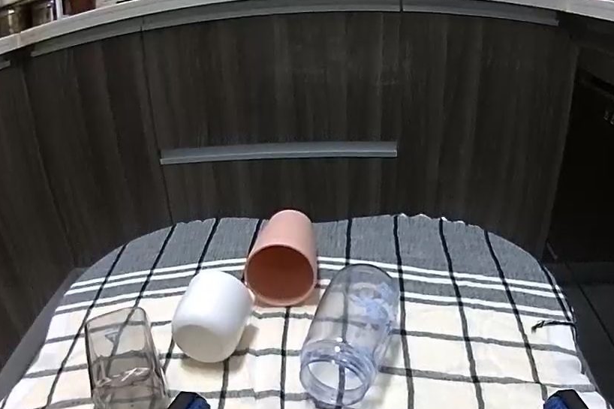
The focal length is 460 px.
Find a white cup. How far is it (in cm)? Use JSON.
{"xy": [212, 309], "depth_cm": 38.2}
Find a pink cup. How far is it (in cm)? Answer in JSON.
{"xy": [279, 268], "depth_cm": 47.7}
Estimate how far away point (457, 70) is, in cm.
95.2
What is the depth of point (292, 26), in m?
0.888
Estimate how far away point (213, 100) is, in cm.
97.4
